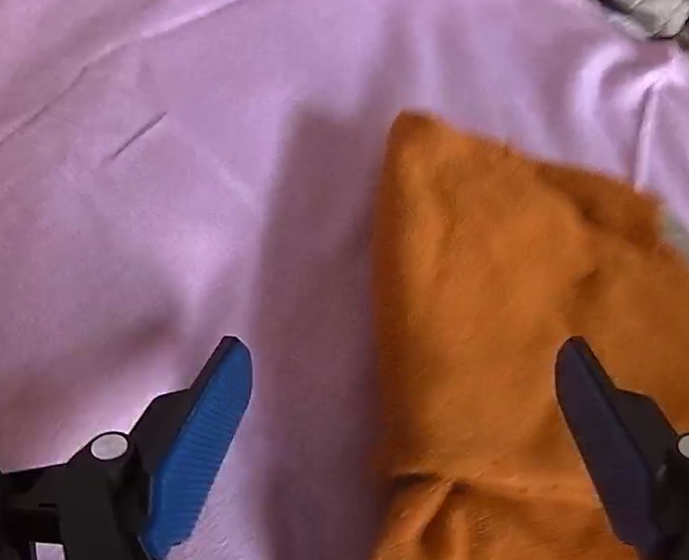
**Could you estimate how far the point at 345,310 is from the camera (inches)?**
6.2 inches

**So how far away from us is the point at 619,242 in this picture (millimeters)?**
179 millimeters

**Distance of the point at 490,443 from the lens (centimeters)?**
12.6 centimeters

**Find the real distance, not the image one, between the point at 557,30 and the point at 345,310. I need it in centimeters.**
28.3 centimeters

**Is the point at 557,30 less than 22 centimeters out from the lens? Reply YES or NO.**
NO

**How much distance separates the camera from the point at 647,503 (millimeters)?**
65 millimeters

